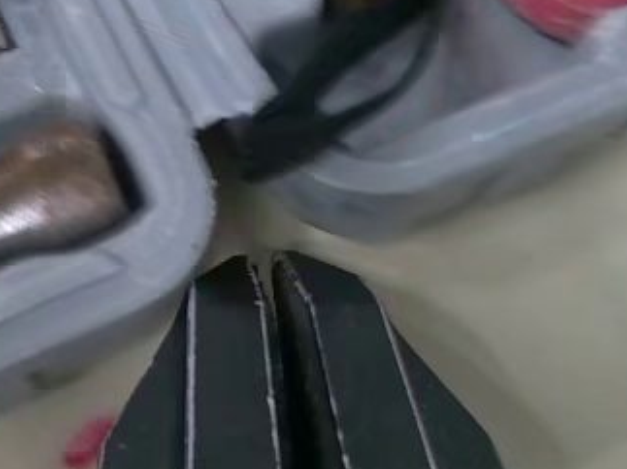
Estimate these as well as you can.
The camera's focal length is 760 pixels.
The estimated distance from the surface at (14, 309) to the surface at (334, 254) is 4.5 centimetres.
The segment joining the surface at (503, 165) and the surface at (620, 179) has a length of 2.6 centimetres.
The distance from the surface at (416, 93) to the surface at (22, 51) is 5.7 centimetres.
The surface at (72, 440) lies at roughly 9.2 centimetres from the camera.
In this image, the depth of the surface at (22, 51) is roughly 10.5 centimetres.
Of the two, the surface at (14, 309) and the surface at (503, 165), the farther is the surface at (503, 165).
